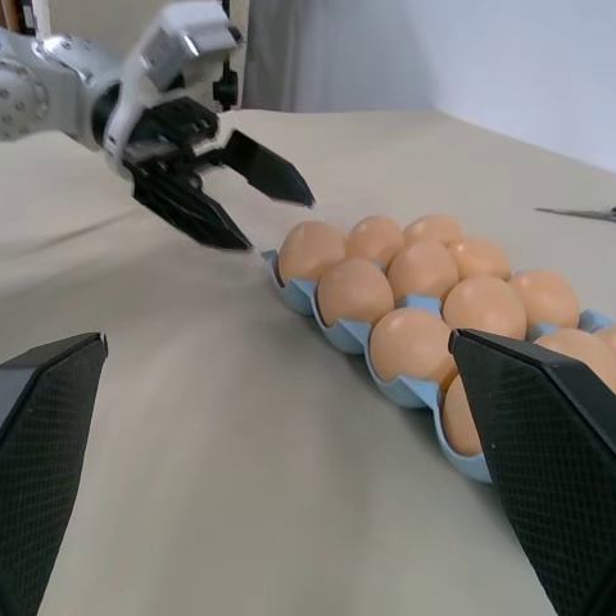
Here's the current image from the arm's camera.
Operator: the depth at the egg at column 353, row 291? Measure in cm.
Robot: 28.3 centimetres
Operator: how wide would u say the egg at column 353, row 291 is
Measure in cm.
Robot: 4.1 centimetres
